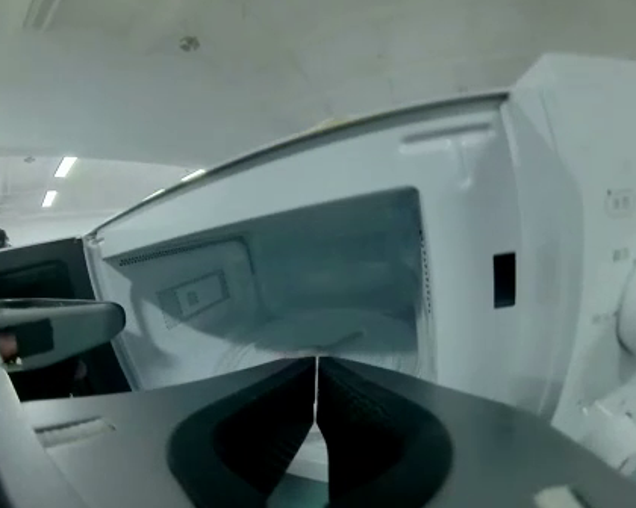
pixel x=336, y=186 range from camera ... 9.9 cm
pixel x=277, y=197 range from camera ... 10.9 cm
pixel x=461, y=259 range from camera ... 8.7 cm
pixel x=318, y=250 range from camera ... 41.6 cm
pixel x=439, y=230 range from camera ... 8.8 cm
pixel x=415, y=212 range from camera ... 9.9 cm
